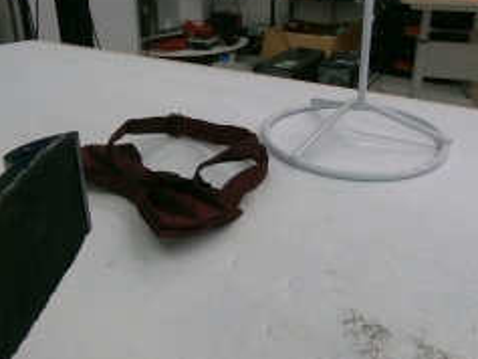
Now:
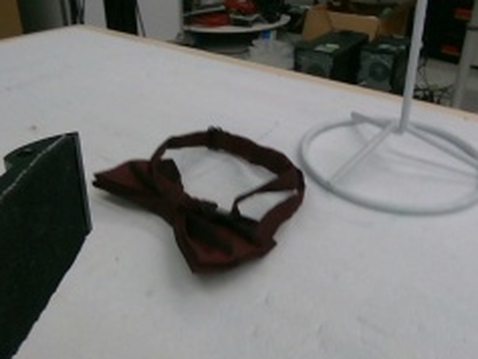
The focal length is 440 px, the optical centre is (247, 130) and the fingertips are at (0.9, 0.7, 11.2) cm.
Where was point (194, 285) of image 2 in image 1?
[158, 253]
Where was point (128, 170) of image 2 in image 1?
[86, 152]
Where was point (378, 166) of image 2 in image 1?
[339, 143]
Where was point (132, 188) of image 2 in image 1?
[91, 168]
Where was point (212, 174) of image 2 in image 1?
[174, 156]
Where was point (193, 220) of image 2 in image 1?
[155, 191]
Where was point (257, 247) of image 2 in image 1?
[222, 212]
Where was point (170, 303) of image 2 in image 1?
[133, 271]
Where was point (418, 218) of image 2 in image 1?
[381, 184]
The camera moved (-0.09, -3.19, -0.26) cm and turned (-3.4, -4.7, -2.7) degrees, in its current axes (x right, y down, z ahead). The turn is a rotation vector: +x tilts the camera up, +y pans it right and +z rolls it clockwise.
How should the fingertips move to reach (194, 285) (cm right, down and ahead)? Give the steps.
Same point in image 1: (158, 253)
Lens distortion: small
Corrected for the turn = (158, 253) rotated by (3.4, 4.7, 2.7) degrees = (191, 220)
Disparity in y = 220 − 285 = -65 px
Pixels from centre = 220 − 130 = 90 px
Depth = (focal length × move down − pixels from centre × move ahead) ÷ disparity = (440 × (-3.19) − 90 × (-0.26)) ÷ (-65) = (-1403.6 − (-23.4)) ÷ (-65) = -1380.2 ÷ (-65) = 21.2 cm
Right of the camera = (x − centre x) × depth ÷ focal length = (194 − 247) × 21.2 ÷ 440 = -2.6 cm
Down from the camera = (y − centre y) × depth ÷ focal length = (285 − 130) × 21.2 ÷ 440 = 7.5 cm
Offset = (right, down, depth) − fingertips = (-2.6, 7.5, 21.2) − (0.9, 0.7, 11.2) = (-3.5, 6.8, 10.0) cm
Is that point where the fingertips would close? no
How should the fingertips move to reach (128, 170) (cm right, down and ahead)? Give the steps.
Same point in image 1: (86, 152)
Lens distortion: small
Corrected for the turn = (86, 152) rotated by (3.4, 4.7, 2.7) degrees = (126, 119)
Disparity in y = 119 − 170 = -51 px
Pixels from centre = 119 − 130 = -11 px
Depth = (focal length × move down − pixels from centre × move ahead) ÷ disparity = (440 × (-3.19) − (-11) × (-0.26)) ÷ (-51) = (-1403.6 − 2.86) ÷ (-51) = -1406.46 ÷ (-51) = 27.6 cm
Right of the camera = (x − centre x) × depth ÷ focal length = (128 − 247) × 27.6 ÷ 440 = -7.5 cm
Down from the camera = (y − centre y) × depth ÷ focal length = (170 − 130) × 27.6 ÷ 440 = 2.5 cm
Offset = (right, down, depth) − fingertips = (-7.5, 2.5, 27.6) − (0.9, 0.7, 11.2) = (-8.4, 1.8, 16.4) cm
Is that point where the fingertips would close? no
